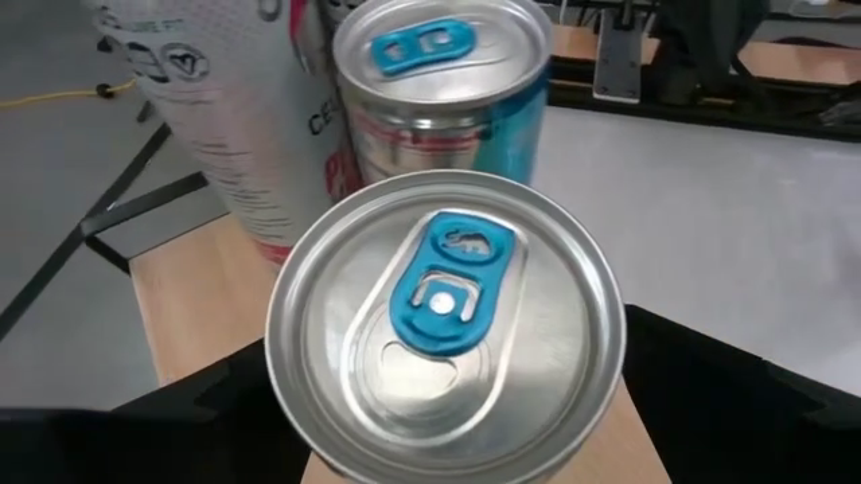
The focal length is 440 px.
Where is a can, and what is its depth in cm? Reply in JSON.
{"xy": [444, 335], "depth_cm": 7.8}
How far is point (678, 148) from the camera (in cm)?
45.9
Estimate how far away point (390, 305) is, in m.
0.081
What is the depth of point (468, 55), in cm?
10.0
